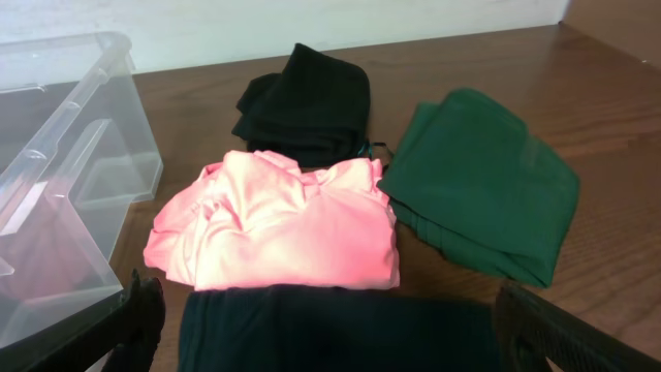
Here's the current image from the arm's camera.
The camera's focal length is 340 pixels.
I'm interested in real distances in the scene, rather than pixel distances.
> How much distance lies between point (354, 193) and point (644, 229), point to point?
24.0 cm
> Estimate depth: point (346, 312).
21.0 cm
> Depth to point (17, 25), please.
48.9 cm
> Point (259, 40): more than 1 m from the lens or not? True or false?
false
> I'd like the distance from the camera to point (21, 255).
16.9 cm
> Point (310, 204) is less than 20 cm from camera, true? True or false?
false
